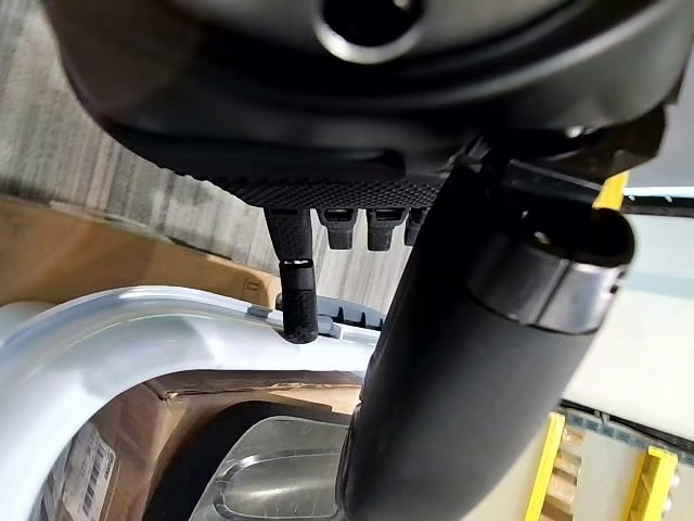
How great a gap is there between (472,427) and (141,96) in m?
0.09

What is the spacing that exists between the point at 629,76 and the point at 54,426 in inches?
7.97

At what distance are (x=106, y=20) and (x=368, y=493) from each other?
0.389 ft

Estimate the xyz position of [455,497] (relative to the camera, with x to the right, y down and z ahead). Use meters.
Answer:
(0.025, 0.059, 0.089)

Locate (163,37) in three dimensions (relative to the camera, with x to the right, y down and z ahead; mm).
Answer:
(-26, -31, 42)

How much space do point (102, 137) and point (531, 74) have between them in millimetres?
571

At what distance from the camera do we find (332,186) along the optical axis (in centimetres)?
7.9

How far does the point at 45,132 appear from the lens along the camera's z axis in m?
0.40

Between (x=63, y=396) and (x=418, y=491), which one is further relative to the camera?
(x=63, y=396)

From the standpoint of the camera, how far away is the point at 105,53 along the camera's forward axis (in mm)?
44

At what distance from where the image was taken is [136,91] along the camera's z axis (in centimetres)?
4.9

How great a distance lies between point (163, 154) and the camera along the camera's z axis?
0.199 feet

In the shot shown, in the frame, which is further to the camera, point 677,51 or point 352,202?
point 352,202

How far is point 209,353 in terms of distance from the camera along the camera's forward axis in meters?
0.16

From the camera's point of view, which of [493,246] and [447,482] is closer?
[493,246]

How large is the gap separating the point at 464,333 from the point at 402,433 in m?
0.04

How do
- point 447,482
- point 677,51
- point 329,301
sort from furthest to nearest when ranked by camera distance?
1. point 329,301
2. point 447,482
3. point 677,51

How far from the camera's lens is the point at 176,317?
15.7cm

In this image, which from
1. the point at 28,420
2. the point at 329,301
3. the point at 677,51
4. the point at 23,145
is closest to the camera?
the point at 677,51

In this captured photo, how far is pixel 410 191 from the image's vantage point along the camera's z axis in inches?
3.19

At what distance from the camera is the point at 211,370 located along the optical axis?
0.583 feet

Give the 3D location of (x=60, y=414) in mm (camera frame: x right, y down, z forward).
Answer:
(-124, 56, 133)

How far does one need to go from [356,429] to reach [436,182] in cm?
7.5
